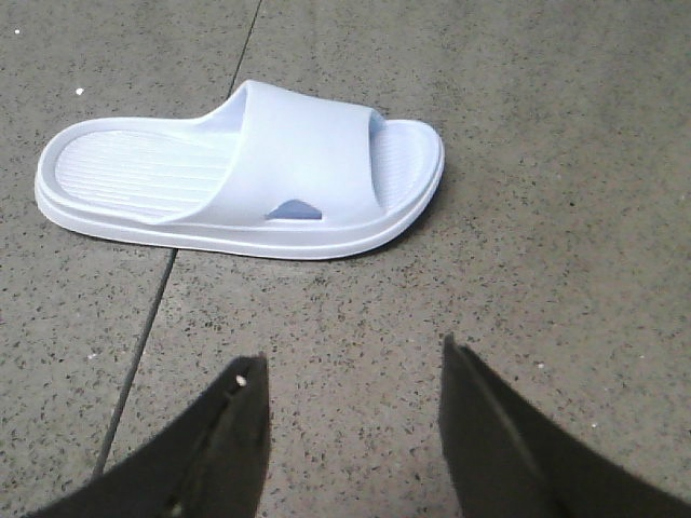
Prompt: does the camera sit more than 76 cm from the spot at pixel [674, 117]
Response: no

